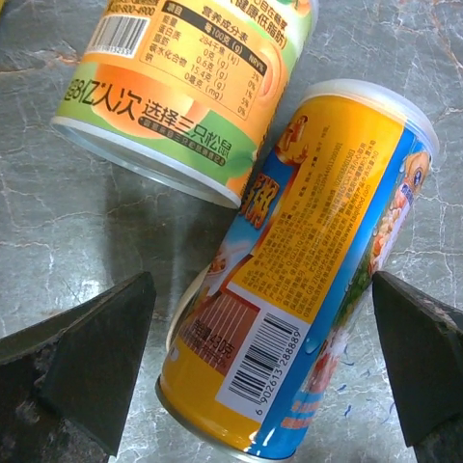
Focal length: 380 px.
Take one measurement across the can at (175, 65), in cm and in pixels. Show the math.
Real size ≈ 6.6 cm
Edge pixels: (94, 31), (276, 107)
Size in pixels = √((276 - 94)² + (107 - 31)²) = 197 px
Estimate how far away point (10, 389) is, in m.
0.066
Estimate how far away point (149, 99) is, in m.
0.112
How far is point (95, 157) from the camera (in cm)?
17.6
